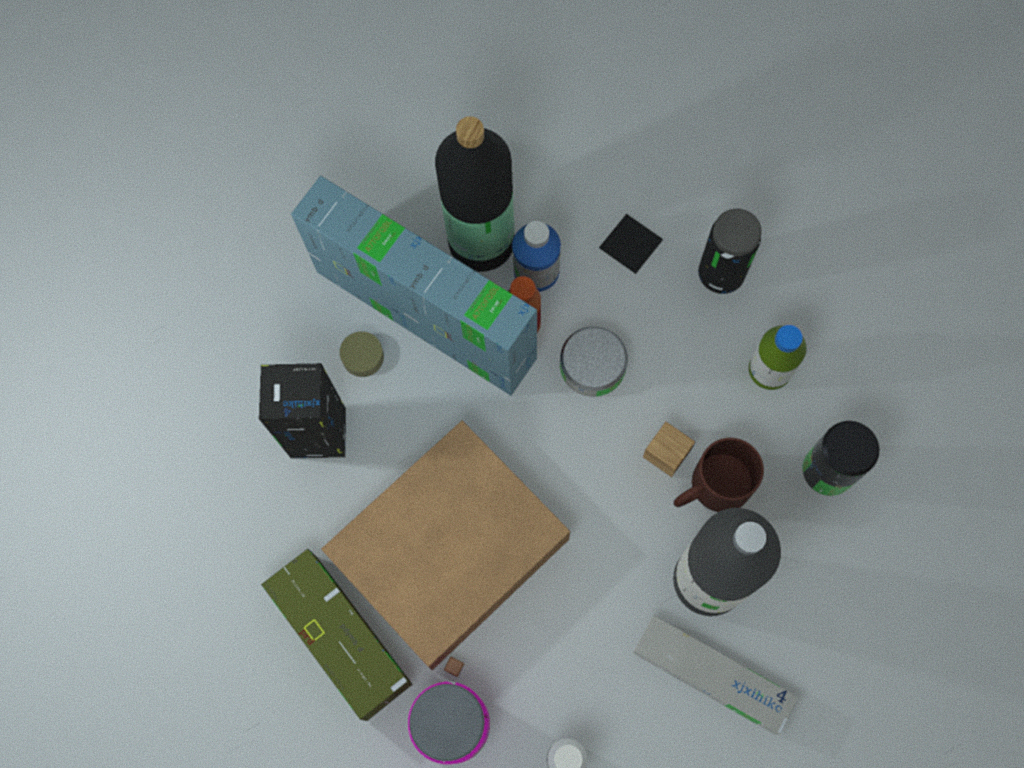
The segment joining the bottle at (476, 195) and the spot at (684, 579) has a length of 0.49 m.
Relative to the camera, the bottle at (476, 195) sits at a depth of 1.44 m.
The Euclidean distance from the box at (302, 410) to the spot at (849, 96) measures 0.87 m.
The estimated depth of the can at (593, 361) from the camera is 1.59 m.
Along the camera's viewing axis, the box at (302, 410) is 1.42 m out.
